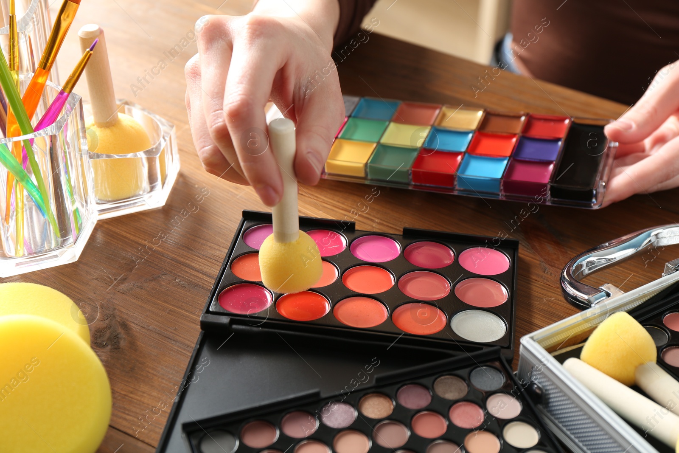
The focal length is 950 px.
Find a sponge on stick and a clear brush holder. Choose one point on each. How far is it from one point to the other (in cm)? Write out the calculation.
Sponge on stick: at (287, 237), depth: about 46.2 cm
Clear brush holder: at (132, 168), depth: about 52.8 cm
Gap across the image: about 9.7 cm
Depth gap = 52.8 - 46.2 = 6.6 cm
Distance = sqrt(gap across the image^2 + depth gap^2) = sqrt(9.7^2 + 6.6^2) = 11.7 cm
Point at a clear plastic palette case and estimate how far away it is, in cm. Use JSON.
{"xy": [472, 150], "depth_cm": 58.8}
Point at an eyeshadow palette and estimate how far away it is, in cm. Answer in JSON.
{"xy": [377, 286], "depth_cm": 49.5}
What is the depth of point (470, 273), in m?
0.50
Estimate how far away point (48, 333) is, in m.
0.40
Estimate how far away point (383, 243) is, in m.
0.52
